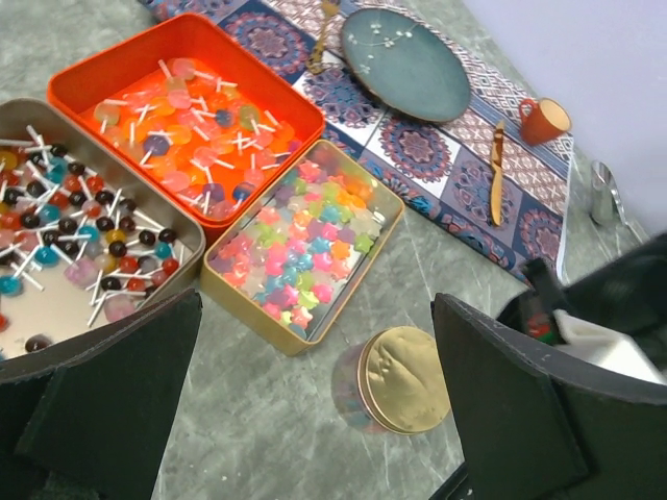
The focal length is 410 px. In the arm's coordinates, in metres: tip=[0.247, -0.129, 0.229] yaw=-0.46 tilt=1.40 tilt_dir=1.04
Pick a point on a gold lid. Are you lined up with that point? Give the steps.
Gold lid: at (409, 395)
Spot straight below the gripper: (226, 395)
Error right in the picture ≈ 0.130 m
Error up in the picture ≈ 0.000 m
Picture right, in the arm's axes = (cos(yaw), sin(yaw)) = (cos(-0.46), sin(-0.46)) = (0.896, -0.444)
Picture up, in the arm's axes = (-sin(yaw), cos(yaw)) = (0.444, 0.896)
Move = error right · picture right + error up · picture up = 0.130 · (0.896, -0.444) + 0.000 · (0.444, 0.896) = (0.116, -0.058) m
New position = tip + move = (0.247, -0.129) + (0.116, -0.058) = (0.363, -0.187) m
Distance to move = √(0.116² + (-0.058)²) = 0.130 m
Lined up (within 0.02 m)? 0.130 ≥ 0.02, so no
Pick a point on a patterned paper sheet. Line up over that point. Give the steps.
Patterned paper sheet: at (434, 166)
Spot straight below the gripper: (226, 395)
Error right in the picture ≈ 0.229 m
Error up in the picture ≈ 0.308 m
Picture right, in the arm's axes = (cos(yaw), sin(yaw)) = (cos(-0.46), sin(-0.46)) = (0.896, -0.444)
Picture up, in the arm's axes = (-sin(yaw), cos(yaw)) = (0.444, 0.896)
Move = error right · picture right + error up · picture up = 0.229 · (0.896, -0.444) + 0.308 · (0.444, 0.896) = (0.342, 0.174) m
New position = tip + move = (0.247, -0.129) + (0.342, 0.174) = (0.589, 0.045) m
Distance to move = √(0.342² + 0.174²) = 0.384 m
Lined up before moving (within 0.02 m)? 0.384 ≥ 0.02, so no
